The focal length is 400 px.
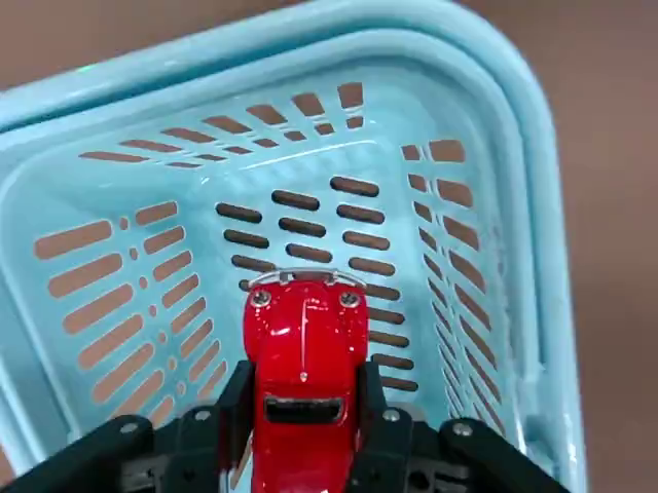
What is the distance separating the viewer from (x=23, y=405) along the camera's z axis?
16.8 centimetres

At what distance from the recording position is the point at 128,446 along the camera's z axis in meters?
0.097

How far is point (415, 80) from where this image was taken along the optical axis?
13.9cm

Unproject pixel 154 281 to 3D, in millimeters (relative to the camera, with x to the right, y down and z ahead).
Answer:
(-115, 19, 259)

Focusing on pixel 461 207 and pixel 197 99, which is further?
pixel 461 207

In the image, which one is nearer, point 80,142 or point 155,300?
point 80,142

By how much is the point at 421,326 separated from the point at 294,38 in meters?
0.261

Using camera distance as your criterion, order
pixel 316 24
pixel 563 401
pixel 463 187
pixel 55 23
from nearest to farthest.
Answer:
pixel 316 24
pixel 563 401
pixel 463 187
pixel 55 23

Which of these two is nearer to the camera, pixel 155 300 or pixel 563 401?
pixel 563 401

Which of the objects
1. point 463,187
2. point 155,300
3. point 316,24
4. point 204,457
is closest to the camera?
point 204,457

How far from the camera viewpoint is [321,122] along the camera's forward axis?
0.224 metres

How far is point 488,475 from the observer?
0.085 meters

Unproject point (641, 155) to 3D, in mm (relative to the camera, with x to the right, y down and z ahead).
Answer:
(225, -70, 286)

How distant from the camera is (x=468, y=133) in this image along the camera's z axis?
0.471 feet

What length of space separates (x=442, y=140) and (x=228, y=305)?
0.764 ft

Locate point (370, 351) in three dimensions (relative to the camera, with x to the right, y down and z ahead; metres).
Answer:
(0.034, 0.086, 0.344)

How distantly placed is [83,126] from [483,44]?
0.136 m

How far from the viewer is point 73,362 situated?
0.191m

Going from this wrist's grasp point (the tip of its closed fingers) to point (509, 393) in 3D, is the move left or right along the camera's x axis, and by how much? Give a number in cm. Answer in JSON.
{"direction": "right", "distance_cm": 8.3}

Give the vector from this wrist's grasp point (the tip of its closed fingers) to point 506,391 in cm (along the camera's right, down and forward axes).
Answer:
(8.4, 0.9, 1.4)

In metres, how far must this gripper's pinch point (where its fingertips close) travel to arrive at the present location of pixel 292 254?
0.177

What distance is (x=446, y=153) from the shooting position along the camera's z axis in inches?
7.00

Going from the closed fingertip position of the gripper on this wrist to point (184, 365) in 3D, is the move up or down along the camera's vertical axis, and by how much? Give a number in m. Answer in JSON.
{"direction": "down", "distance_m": 0.028}

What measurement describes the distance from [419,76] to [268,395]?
11.8 centimetres

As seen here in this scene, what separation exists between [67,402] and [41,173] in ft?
0.344

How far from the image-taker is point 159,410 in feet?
0.799
